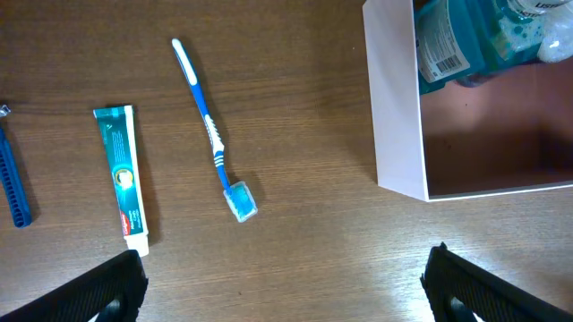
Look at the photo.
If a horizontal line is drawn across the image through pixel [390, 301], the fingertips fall above it.
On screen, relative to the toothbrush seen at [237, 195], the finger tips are lower.
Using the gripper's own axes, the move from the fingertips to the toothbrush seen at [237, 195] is 5 centimetres to the left, 9 centimetres down and 17 centimetres forward.
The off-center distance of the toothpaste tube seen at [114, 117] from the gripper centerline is 16 centimetres to the left.
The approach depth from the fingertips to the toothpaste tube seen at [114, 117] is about 19 centimetres.
